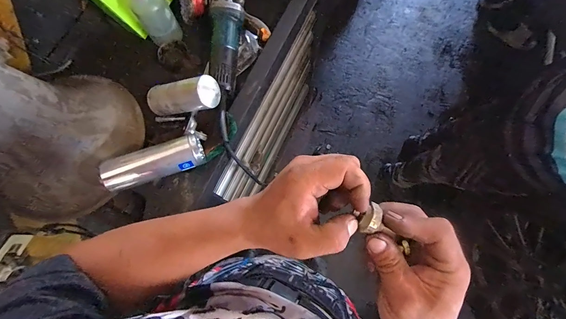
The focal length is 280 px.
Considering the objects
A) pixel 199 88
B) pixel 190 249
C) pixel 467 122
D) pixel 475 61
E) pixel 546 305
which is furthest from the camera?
pixel 475 61

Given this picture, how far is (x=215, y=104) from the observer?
529mm

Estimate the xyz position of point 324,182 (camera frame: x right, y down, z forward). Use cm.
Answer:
(3.5, 1.9, 23.7)

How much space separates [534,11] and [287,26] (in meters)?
1.567

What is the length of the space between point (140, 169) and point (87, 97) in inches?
6.78

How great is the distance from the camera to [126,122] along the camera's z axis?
0.556m

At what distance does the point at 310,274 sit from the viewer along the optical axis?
408 mm

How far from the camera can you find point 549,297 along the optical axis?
889mm

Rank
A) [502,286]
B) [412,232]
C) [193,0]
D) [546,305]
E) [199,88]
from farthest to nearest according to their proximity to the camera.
1. [502,286]
2. [546,305]
3. [193,0]
4. [199,88]
5. [412,232]

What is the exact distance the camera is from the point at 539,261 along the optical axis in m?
0.926

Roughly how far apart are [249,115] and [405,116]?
1158 millimetres

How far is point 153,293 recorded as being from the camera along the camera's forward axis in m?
0.299

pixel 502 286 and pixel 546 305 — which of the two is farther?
pixel 502 286

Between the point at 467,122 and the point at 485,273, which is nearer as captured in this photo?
the point at 485,273

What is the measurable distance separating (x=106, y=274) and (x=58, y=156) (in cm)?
31.5

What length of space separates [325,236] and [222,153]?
1.190 feet

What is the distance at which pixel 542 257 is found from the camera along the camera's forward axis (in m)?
0.918

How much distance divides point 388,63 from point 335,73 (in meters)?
0.297

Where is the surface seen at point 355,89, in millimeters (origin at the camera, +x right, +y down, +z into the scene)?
(392, -378, 1527)

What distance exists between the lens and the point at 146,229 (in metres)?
0.309

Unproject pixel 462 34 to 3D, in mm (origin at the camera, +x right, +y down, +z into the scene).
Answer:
(1030, -714, 1625)

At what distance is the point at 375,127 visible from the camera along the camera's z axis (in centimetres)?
148.0

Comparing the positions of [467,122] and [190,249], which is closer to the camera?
[190,249]
